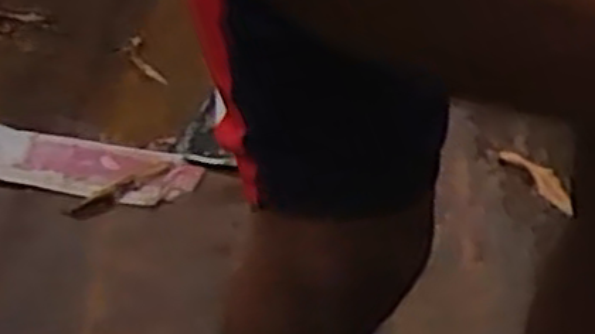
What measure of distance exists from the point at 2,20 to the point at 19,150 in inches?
12.71

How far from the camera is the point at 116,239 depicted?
1177 millimetres

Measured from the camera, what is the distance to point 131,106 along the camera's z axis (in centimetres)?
136.8

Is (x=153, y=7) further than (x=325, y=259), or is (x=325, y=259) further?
(x=153, y=7)

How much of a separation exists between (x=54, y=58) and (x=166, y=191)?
330mm

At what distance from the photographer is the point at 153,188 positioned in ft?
4.118

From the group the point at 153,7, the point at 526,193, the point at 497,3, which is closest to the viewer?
the point at 497,3

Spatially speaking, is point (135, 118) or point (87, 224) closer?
point (87, 224)

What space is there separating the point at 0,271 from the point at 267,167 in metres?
0.817

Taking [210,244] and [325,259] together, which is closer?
[325,259]

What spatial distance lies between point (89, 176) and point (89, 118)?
121 millimetres

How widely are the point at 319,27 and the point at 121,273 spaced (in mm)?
775

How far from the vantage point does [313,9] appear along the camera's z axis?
1.277 feet

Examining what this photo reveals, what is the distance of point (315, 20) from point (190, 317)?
73.7 centimetres

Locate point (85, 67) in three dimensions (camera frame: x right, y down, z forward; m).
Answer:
(-0.305, -0.144, 1.435)

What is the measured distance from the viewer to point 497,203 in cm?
121.7

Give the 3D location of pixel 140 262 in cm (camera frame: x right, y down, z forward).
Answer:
(-18.0, 11.0, 114.3)

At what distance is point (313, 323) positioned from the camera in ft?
1.708

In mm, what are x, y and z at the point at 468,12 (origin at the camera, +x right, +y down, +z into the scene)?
(61, -56, 368)

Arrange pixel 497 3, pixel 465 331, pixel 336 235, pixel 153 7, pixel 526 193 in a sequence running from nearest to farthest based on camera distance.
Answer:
pixel 497 3, pixel 336 235, pixel 465 331, pixel 526 193, pixel 153 7

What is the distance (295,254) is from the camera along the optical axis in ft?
1.640

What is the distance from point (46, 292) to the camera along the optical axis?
3.987 feet

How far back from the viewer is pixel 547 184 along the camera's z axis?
1251 millimetres
